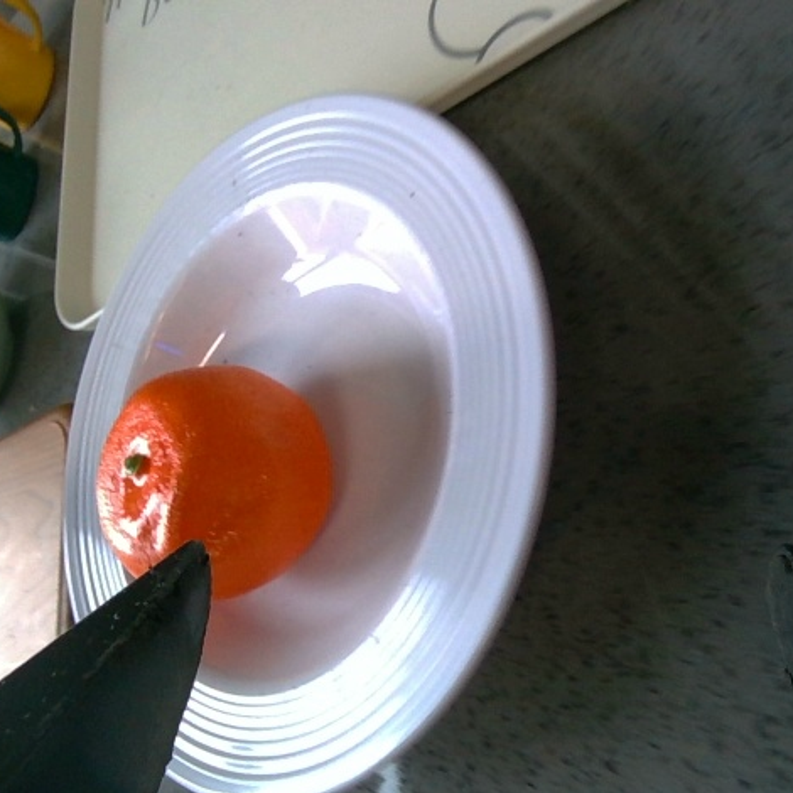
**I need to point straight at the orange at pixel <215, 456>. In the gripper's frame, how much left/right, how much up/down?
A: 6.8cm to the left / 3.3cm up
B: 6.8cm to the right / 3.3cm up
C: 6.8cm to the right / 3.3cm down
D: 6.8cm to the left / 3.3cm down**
D

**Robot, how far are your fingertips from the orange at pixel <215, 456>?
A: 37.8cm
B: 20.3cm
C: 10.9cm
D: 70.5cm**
C

